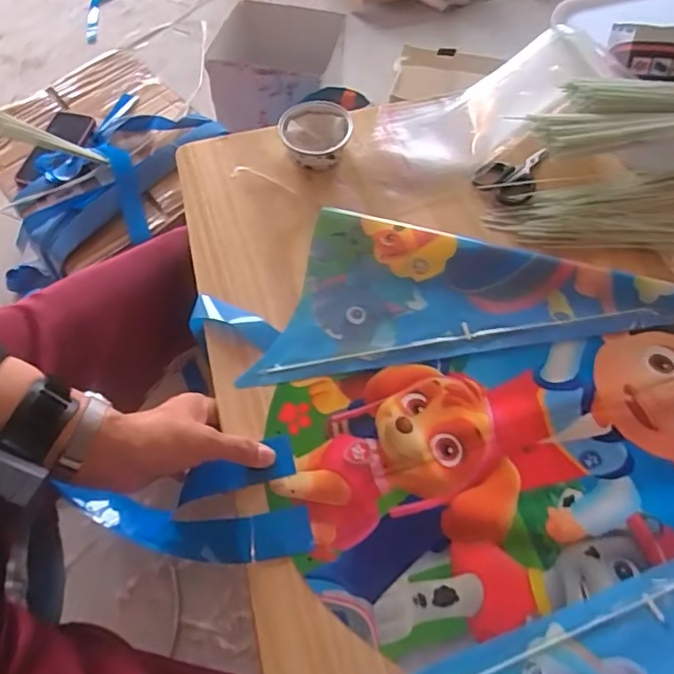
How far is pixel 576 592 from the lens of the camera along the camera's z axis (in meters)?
0.488

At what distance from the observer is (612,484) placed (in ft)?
1.710

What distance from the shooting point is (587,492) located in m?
0.517

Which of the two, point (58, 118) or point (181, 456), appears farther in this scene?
point (58, 118)

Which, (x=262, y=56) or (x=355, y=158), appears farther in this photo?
(x=262, y=56)

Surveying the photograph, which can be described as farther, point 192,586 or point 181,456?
point 192,586

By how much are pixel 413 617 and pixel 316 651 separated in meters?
0.076

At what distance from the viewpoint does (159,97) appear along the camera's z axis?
3.263ft

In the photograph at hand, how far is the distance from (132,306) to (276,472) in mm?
260

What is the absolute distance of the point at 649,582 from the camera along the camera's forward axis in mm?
491

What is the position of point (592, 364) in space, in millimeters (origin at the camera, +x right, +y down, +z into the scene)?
(227, 18, 566)

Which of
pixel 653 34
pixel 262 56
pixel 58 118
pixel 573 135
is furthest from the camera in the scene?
pixel 262 56

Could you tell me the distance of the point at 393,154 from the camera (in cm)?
67.0

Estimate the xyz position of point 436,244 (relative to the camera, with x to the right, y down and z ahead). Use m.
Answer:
(0.098, -0.100, 0.599)

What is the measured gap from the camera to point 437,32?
5.241 feet

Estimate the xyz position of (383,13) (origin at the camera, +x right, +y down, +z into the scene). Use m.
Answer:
(0.135, -0.952, 1.584)

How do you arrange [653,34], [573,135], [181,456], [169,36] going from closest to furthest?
[181,456]
[573,135]
[653,34]
[169,36]

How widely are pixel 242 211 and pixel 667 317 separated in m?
0.433

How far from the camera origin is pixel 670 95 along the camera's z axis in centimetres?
60.2

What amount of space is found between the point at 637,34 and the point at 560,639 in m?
0.607

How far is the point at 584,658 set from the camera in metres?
0.463

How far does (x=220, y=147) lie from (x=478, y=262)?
1.074 feet

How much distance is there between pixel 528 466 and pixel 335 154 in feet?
1.204
